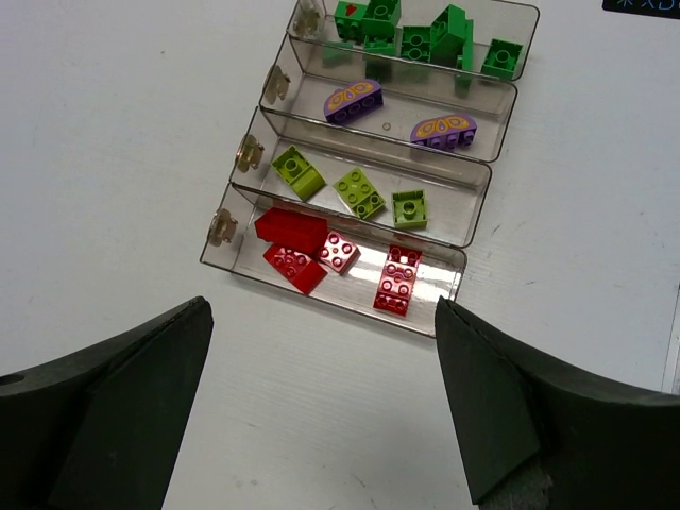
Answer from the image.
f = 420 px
Find the depth of the spot at pixel (171, 40). [cm] A rough figure will do. Just the number. -> 51
Need the farther of the spot at pixel (526, 196) and the spot at pixel (27, 391) from the camera. -> spot at pixel (526, 196)
Quick one: depth of the spot at pixel (199, 30)? [cm] A rough figure will do. Just the number. -> 50
closer to camera: the spot at pixel (302, 445) or the spot at pixel (466, 441)? -> spot at pixel (466, 441)
Tell me the distance from the camera to the spot at pixel (469, 58). [cm] A rough figure will do. Just the number. -> 41
